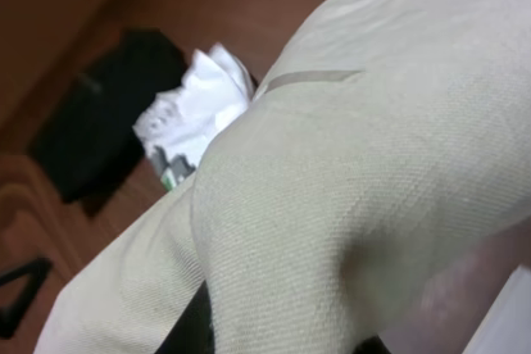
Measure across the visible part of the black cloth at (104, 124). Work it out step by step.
Physical size ≈ 24.9 cm
Edge pixels: (58, 191), (165, 37)
Size in the image = √((165 - 58)² + (191 - 37)²) = 188 px
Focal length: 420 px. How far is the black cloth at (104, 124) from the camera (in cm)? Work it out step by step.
Depth = focal length · physical size / size in the image = 420 · 24.9 / 188 = 55.6 cm
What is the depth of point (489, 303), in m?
0.323
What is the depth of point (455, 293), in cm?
33.5
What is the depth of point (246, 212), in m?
0.082
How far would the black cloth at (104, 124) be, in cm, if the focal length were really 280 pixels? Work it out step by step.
Depth = focal length · physical size / size in the image = 280 · 24.9 / 188 = 37.1 cm
